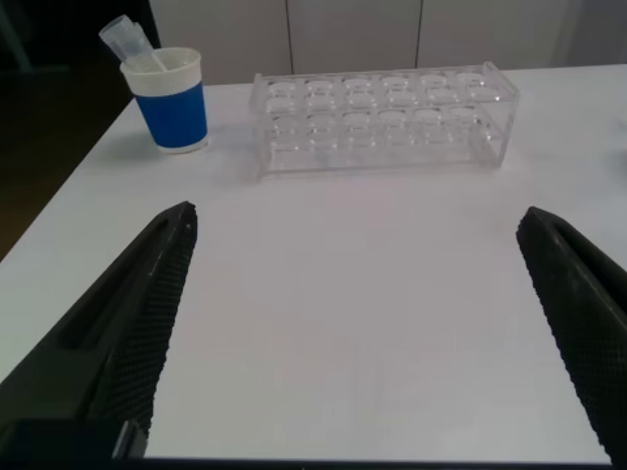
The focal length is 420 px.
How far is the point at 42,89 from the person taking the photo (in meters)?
2.687

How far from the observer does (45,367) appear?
6.9 cm

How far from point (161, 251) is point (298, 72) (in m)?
1.395

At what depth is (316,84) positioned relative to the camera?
41.0cm

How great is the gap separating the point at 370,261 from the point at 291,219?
8.2 centimetres

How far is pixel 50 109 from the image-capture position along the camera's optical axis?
246.0 cm

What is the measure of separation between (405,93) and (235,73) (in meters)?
0.989

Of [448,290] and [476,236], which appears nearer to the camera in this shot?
[448,290]

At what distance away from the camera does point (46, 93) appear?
2646mm

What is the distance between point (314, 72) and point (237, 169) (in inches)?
41.68

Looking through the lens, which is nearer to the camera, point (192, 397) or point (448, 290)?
point (192, 397)

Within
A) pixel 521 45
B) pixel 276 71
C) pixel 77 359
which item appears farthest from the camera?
pixel 276 71

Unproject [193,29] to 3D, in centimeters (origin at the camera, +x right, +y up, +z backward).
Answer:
(-31.7, 54.6, -111.7)

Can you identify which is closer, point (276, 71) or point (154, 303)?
point (154, 303)

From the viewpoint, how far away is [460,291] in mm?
291

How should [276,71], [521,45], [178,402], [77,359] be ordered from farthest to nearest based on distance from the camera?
1. [276,71]
2. [521,45]
3. [178,402]
4. [77,359]

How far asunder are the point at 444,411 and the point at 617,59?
4.589ft

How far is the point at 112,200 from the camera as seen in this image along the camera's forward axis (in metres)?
0.401

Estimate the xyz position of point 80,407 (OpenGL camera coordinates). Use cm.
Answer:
(-3.5, -2.6, -6.3)

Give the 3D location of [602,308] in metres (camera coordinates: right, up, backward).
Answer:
(0.057, -0.015, -0.083)

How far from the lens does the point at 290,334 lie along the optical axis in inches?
10.72

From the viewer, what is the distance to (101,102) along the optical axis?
2486 millimetres

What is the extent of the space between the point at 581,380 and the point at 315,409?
0.557 ft
